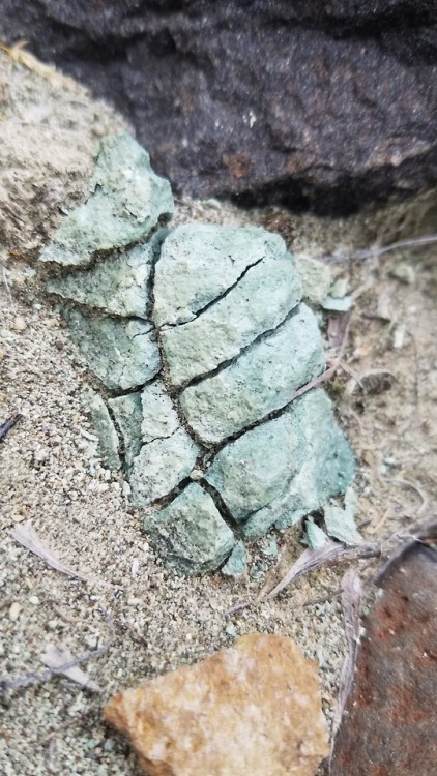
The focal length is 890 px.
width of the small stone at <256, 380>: 0.018 m.
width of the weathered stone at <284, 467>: 0.029 m.
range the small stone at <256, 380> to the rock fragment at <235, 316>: 0.019 m.
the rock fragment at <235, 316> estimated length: 0.046 m.
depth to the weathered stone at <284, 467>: 0.249 m.
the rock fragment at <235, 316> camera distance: 0.247 m.
